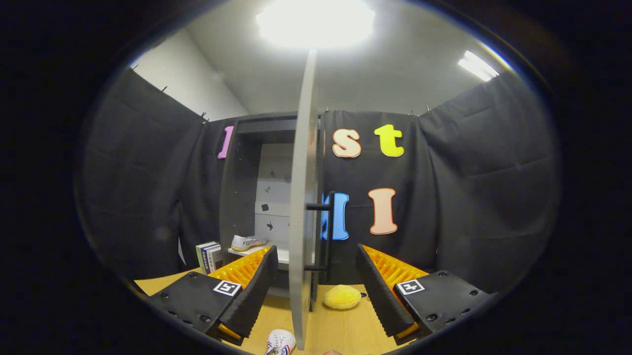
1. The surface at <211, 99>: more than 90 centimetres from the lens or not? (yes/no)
yes
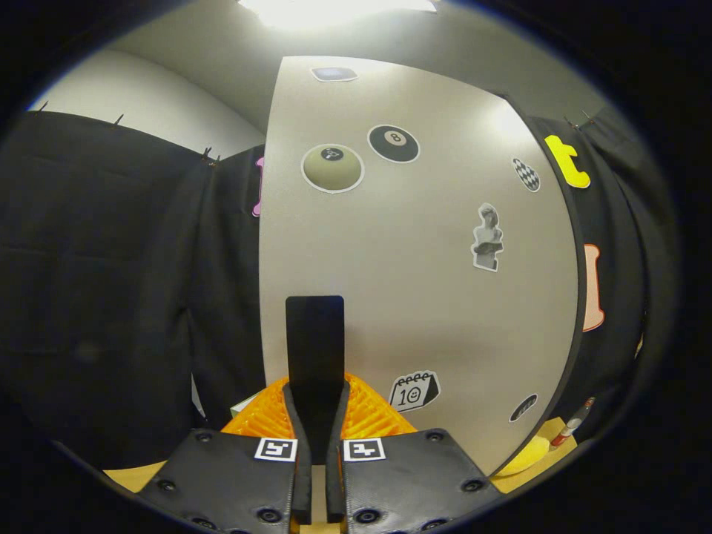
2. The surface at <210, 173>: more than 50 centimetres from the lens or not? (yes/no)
yes
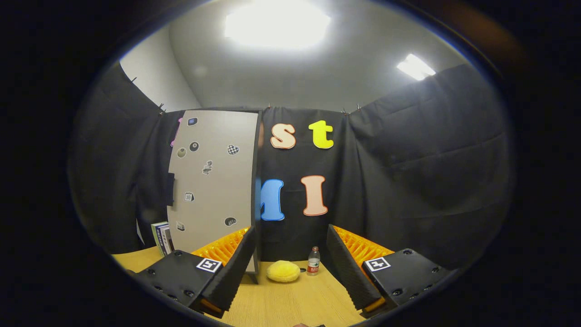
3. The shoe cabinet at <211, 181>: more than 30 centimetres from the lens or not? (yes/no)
yes
